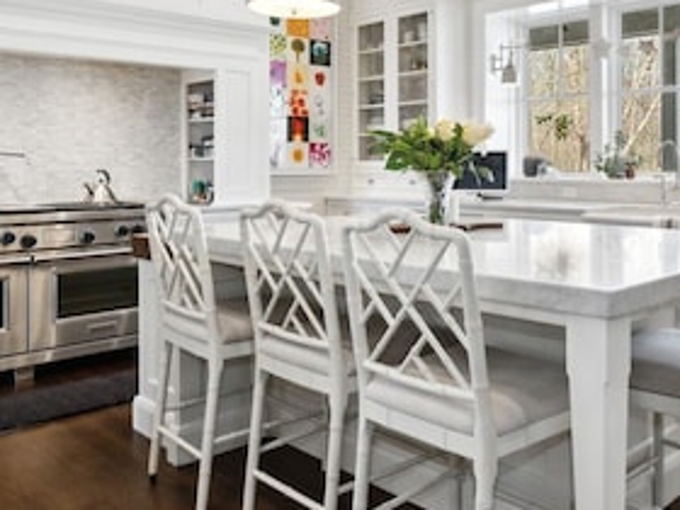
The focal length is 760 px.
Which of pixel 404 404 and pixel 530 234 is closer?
pixel 404 404

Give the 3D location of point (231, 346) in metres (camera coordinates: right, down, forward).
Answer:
(-0.35, 0.30, 2.79)

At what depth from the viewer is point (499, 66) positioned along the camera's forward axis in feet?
18.7

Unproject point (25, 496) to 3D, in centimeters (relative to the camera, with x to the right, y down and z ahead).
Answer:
(-108, 83, 302)

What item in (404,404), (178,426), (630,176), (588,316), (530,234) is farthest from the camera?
(630,176)

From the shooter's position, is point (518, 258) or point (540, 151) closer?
point (518, 258)

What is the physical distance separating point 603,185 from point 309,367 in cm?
334

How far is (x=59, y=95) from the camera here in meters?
5.14

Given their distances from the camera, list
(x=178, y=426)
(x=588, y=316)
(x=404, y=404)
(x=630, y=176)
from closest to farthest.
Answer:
1. (x=588, y=316)
2. (x=404, y=404)
3. (x=178, y=426)
4. (x=630, y=176)

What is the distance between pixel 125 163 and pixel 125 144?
0.43ft

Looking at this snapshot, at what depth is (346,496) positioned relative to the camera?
9.16 feet

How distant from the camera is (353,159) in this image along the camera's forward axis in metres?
6.77

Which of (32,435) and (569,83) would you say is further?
(569,83)

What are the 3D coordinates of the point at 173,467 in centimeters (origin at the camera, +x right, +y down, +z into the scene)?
(-62, 81, 324)

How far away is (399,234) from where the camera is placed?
2700 millimetres

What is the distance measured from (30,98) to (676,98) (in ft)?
13.5

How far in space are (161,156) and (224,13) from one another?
114 cm

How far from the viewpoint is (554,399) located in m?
1.86

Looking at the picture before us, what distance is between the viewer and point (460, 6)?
19.1 feet

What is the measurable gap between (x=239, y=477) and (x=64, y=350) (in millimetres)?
1953

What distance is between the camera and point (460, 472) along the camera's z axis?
2.45 m

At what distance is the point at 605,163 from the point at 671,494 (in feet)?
9.68

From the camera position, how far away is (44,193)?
514 cm
